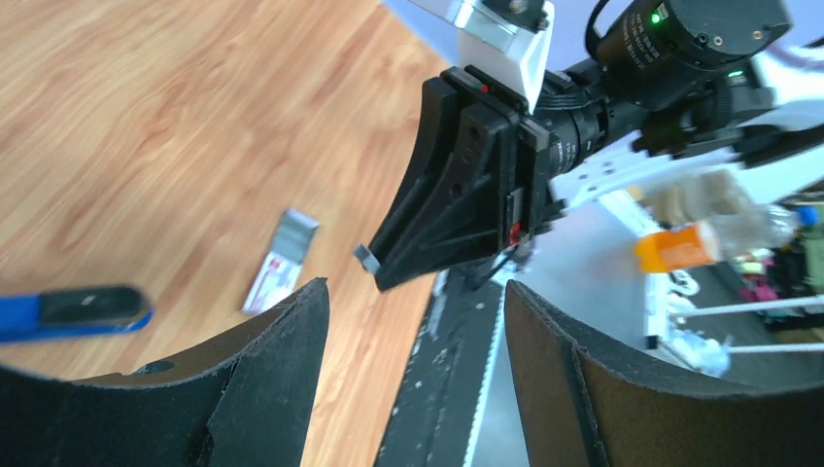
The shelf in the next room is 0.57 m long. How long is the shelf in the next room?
0.57 m
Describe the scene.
A tilted view shows a light wood surface with a blue and black object and a small grey and white item on it. Another robot arm with a black gripper reaches over the surface, and two dark gripper fingers show at the bottom edge. On the right, a blurry background holds an orange and white bottle-like item and other clutter.
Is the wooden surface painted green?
No, it is a light brown wood-grain surface.
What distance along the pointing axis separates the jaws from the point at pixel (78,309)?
2.7 inches
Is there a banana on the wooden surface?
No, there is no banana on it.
